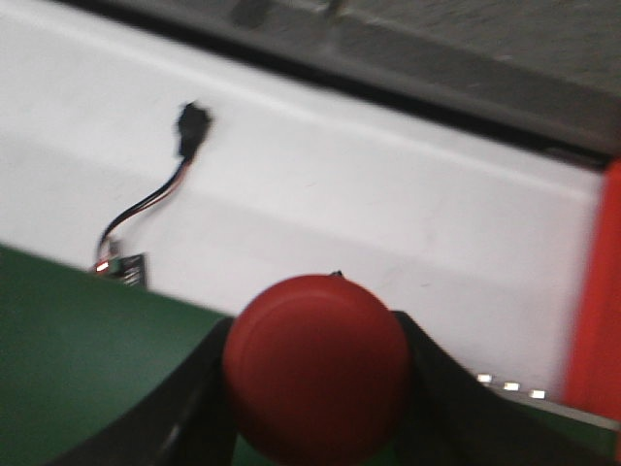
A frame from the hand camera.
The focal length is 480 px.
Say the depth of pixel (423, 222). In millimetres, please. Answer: The camera is 338 millimetres from pixel (423, 222).
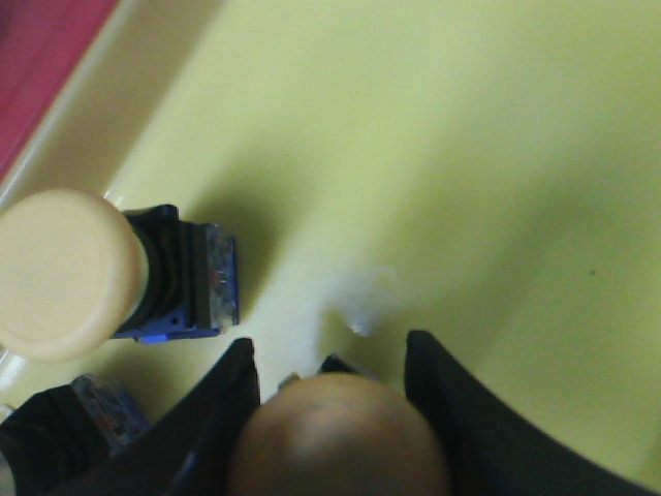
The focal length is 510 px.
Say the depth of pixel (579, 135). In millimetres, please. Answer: The camera is 173 millimetres from pixel (579, 135).
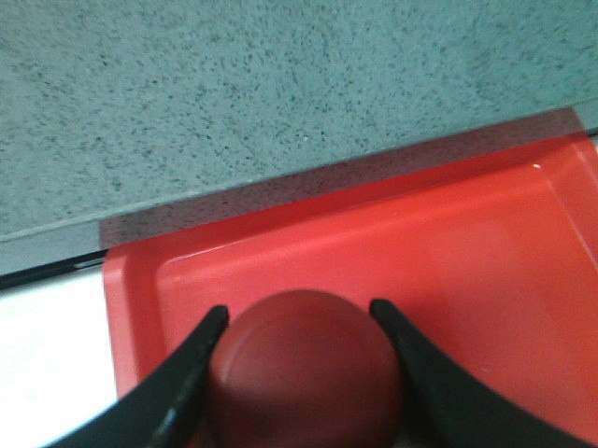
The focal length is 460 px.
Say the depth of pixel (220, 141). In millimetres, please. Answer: The camera is 237 millimetres from pixel (220, 141).
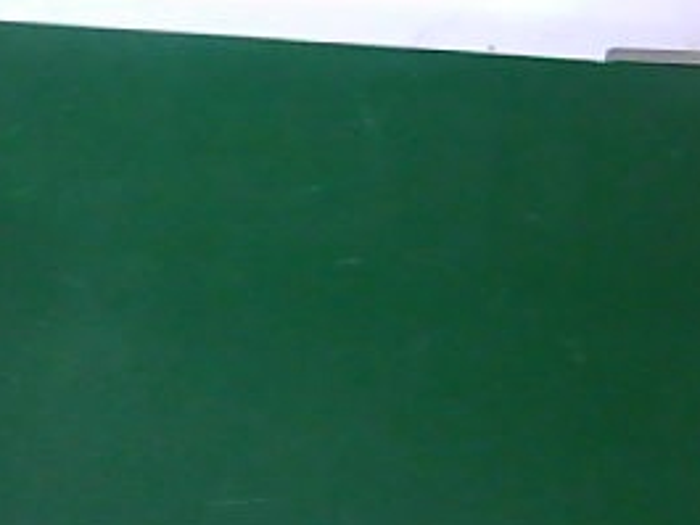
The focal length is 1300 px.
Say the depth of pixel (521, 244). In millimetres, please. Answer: The camera is 330 millimetres from pixel (521, 244).
